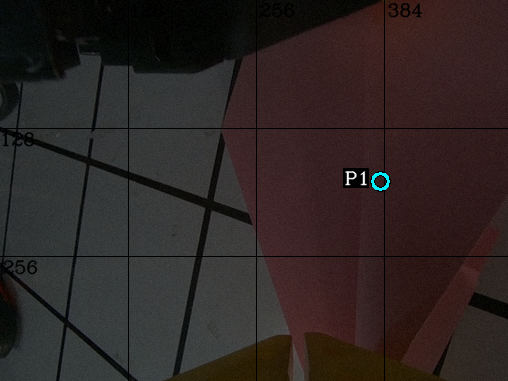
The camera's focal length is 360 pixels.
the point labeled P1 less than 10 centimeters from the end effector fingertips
yes

